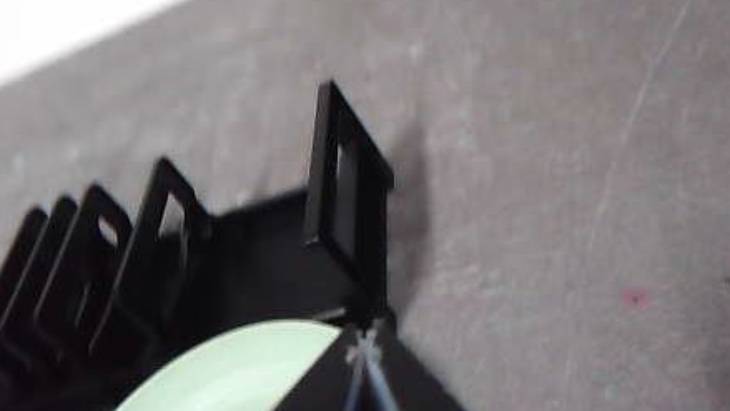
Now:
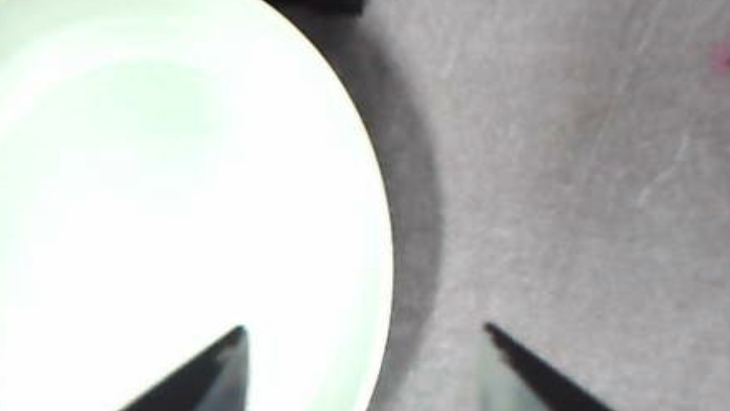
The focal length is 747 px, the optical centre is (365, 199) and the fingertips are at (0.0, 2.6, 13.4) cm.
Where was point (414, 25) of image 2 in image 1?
[432, 333]
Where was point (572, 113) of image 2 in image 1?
[545, 355]
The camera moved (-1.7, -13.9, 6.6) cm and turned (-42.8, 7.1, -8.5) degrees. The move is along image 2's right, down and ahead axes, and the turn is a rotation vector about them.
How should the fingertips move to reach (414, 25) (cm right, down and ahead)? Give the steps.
Same point in image 1: (432, 333)
Lens distortion: small
Corrected for the turn = (432, 333) rotated by (42.8, -7.1, 8.5) degrees = (362, -274)
Disparity in y = -274 − 25 = -299 px
Pixels from centre = -274 − 199 = -473 px
Depth = (focal length × move down − pixels from centre × move ahead) / disparity = (747 × (-13.9) − (-473) × 6.6) / (-299) = (-10383.3 − (-3121.8)) / (-299) = -7261.5 / (-299) = 24.3 cm
Right of the camera = (x − centre x) × depth / focal length = (414 − 365) × 24.3 / 747 = 1.6 cm
Down from the camera = (y − centre y) × depth / focal length = (25 − 199) × 24.3 / 747 = -5.7 cm
From the fingertips = (right, down, depth) − fingertips = (1.6, -5.7, 24.3) − (0.0, 2.6, 13.4) = (1.6, -8.3, 10.9) cm
Would closing now pinch that exact spot? no
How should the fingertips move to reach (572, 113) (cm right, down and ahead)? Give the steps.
Same point in image 1: (545, 355)
Lens distortion: small
Corrected for the turn = (545, 355) rotated by (42.8, -7.1, 8.5) degrees = (481, -222)
Disparity in y = -222 − 113 = -335 px
Pixels from centre = -222 − 199 = -421 px
Depth = (focal length × move down − pixels from centre × move ahead) / disparity = (747 × (-13.9) − (-421) × 6.6) / (-335) = (-10383.3 − (-2778.6)) / (-335) = -7604.7 / (-335) = 22.7 cm
Right of the camera = (x − centre x) × depth / focal length = (572 − 365) × 22.7 / 747 = 6.3 cm
Down from the camera = (y − centre y) × depth / focal length = (113 − 199) × 22.7 / 747 = -2.6 cm
From the fingertips = (right, down, depth) − fingertips = (6.3, -2.6, 22.7) − (0.0, 2.6, 13.4) = (6.3, -5.2, 9.3) cm
Would closing now pinch that exact spot? no
